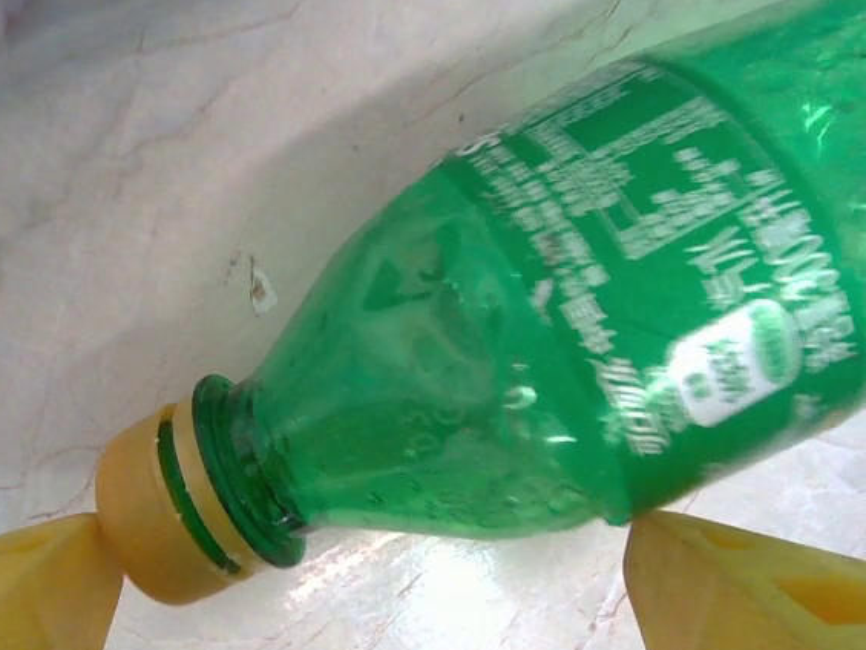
Input: I want to know how far the green bottle is from the camera.
A. 5.9 inches
B. 2.7 inches
Output: B.
Input: How long does the yellow cap measure from end to end?
A. 1.1 inches
B. 1.9 inches
C. 3.2 inches
D. 5.4 inches
Output: A.
